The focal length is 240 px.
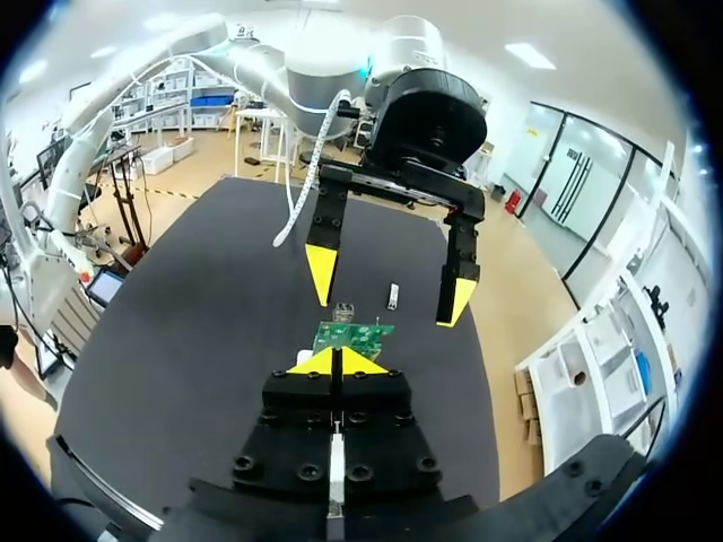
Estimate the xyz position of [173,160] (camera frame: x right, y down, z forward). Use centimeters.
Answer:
(-224.3, -132.9, 230.3)

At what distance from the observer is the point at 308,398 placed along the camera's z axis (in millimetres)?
80

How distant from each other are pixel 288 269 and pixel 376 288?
0.166 m

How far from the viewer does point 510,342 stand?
1.385m

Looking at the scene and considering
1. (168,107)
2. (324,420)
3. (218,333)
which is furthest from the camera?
(168,107)

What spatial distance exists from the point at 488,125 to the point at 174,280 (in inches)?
201.76

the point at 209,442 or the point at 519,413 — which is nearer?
the point at 209,442

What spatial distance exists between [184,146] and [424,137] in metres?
3.501

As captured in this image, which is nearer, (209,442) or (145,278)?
(209,442)

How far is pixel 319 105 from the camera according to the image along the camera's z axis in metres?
0.265

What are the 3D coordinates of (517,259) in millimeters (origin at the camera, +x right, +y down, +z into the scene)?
(2064, -43, 2324)

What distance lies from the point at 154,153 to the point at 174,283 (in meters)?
3.132

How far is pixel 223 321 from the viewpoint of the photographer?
318 millimetres

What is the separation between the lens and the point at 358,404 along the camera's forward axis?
79 millimetres

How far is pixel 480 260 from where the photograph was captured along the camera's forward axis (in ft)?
6.811

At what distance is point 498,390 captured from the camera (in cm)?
109.0

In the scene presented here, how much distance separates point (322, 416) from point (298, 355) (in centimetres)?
24.8

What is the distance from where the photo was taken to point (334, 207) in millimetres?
159

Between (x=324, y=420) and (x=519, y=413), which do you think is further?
(x=519, y=413)

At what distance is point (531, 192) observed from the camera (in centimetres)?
320.4

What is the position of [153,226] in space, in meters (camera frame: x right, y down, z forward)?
(-1.580, -0.299, 1.474)

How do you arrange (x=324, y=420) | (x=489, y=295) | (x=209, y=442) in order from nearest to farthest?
(x=324, y=420) → (x=209, y=442) → (x=489, y=295)

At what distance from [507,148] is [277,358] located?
535.5cm
